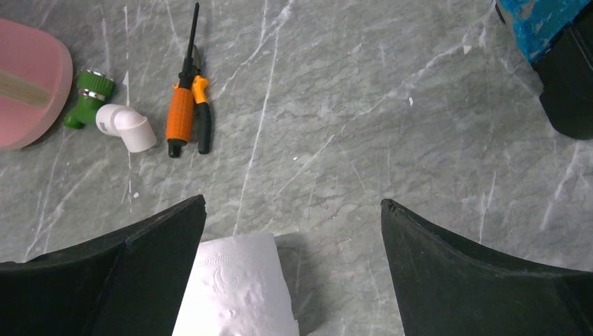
- How far are you from the plain white roll at pixel (236, 304)? Measure from the fingertips. Report lengths in cm. Roughly is fine. Reply in plain English.
- I'd put it at 10 cm.
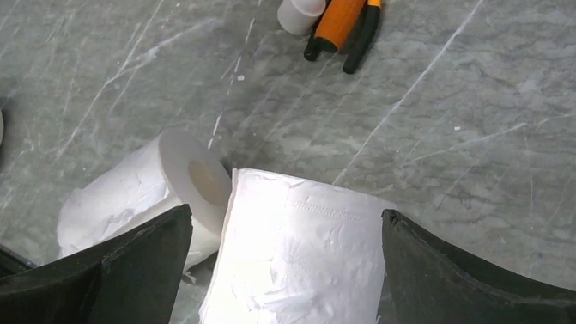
- How far are you from the white roll at pixel (292, 301)? Measure from the fingertips. Report lengths in cm. Roughly is fine. Reply in plain English.
- I'd put it at 7 cm.
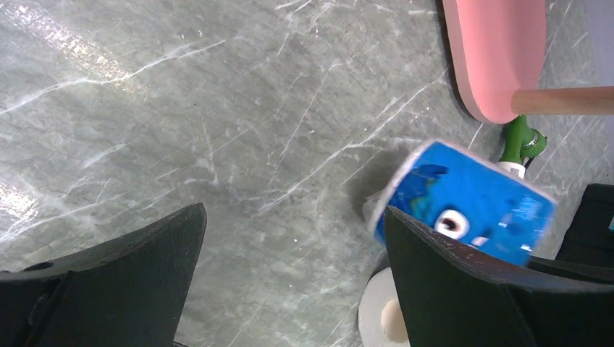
- How far are you from the white roll at pixel (382, 329)? Measure from the fingertips. Report lengths in cm. Roughly is fine. Reply in plain English.
- I'd put it at 23 cm.
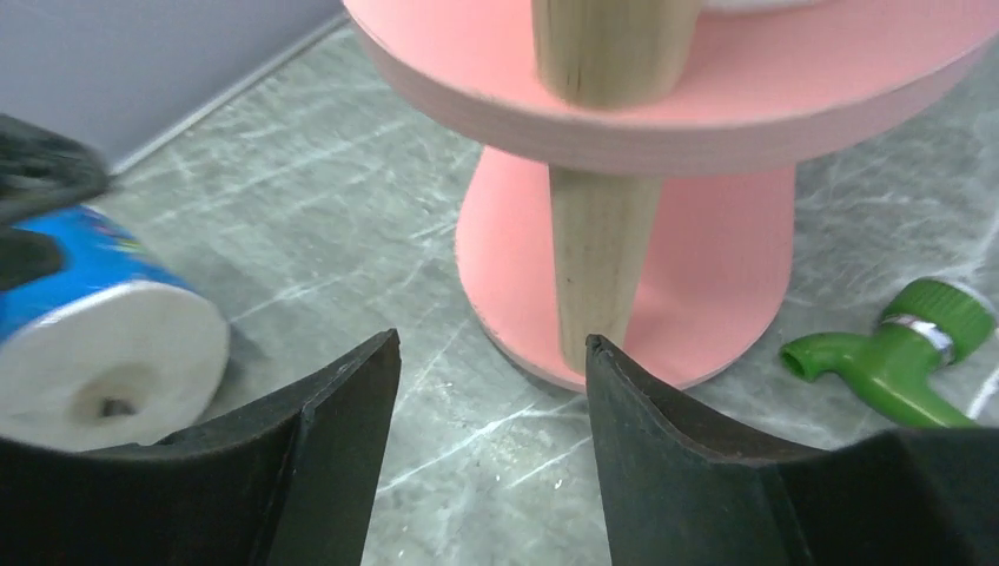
- How far are you from the white roll at pixel (112, 366)? Measure from the fingertips. Report lengths in cm. Roughly is fine. Reply in plain English.
- I'd put it at 19 cm.
